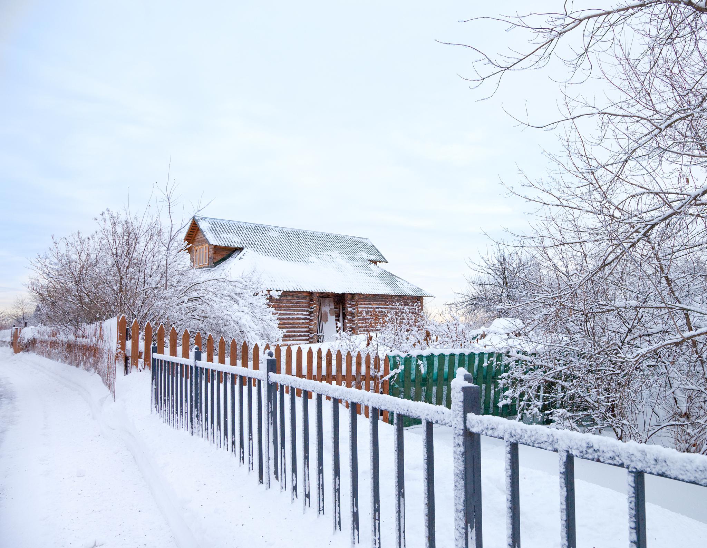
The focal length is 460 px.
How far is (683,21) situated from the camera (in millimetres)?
3166

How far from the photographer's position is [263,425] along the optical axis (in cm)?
384

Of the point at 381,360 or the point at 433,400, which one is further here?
the point at 381,360

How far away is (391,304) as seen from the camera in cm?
2536

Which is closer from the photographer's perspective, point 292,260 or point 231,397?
point 231,397

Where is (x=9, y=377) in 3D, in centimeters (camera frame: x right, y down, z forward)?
(-1076, 324, 1427)

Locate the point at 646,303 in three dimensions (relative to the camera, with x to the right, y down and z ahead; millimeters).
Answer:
(2872, 286, 4473)

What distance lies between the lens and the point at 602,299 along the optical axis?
4.80m

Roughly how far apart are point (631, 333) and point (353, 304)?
1905 centimetres

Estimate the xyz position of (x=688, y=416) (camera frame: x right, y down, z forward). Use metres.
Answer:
(3.66, 1.56, 4.98)

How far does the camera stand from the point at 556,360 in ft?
18.7

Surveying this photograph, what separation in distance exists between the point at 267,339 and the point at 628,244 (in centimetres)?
1114

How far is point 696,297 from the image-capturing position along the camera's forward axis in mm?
4656

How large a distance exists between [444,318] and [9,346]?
1378 inches

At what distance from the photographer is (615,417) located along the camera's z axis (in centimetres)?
559

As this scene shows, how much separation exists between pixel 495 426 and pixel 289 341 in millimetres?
19691

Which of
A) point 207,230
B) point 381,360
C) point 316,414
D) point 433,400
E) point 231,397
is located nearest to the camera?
point 316,414

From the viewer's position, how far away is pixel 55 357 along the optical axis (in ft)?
60.0

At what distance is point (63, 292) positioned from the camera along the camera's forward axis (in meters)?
13.5

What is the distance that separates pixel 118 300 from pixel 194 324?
2114 millimetres

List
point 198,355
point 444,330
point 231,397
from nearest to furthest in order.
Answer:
point 231,397, point 198,355, point 444,330

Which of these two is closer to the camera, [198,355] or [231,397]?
[231,397]

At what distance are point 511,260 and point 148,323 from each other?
20.3ft
